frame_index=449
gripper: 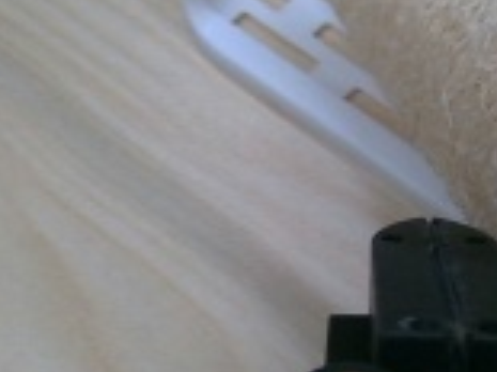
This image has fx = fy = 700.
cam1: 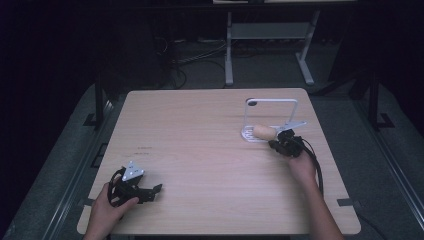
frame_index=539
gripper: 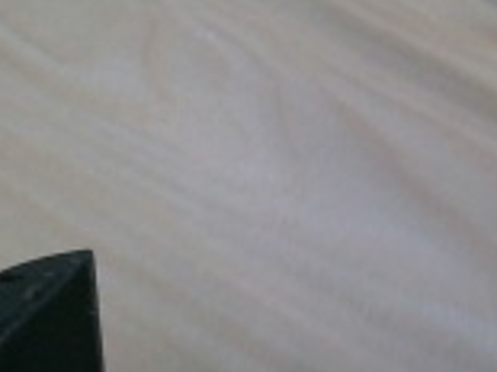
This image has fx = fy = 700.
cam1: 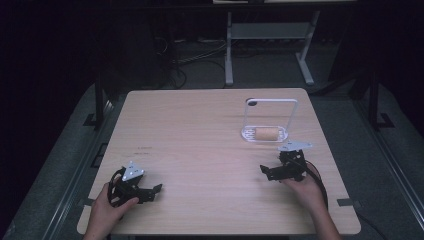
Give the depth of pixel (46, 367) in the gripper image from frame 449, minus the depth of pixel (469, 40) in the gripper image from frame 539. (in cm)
-4.4 cm

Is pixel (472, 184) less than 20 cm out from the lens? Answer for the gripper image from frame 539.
Yes

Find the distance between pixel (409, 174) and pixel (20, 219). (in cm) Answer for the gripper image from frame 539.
Roughly 8.4 cm

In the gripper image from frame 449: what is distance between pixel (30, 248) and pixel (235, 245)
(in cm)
Roughly 3.8 cm

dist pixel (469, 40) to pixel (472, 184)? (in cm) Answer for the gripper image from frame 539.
Roughly 4.3 cm

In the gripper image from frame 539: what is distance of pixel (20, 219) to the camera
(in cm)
Roughly 15.9 cm

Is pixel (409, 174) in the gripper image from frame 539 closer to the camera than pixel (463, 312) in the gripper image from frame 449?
No

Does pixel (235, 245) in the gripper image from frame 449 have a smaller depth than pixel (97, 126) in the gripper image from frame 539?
Yes

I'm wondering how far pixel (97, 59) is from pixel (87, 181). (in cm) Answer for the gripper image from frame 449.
Roughly 3.0 cm

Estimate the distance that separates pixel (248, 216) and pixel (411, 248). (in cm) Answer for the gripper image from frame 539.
Roughly 3.5 cm

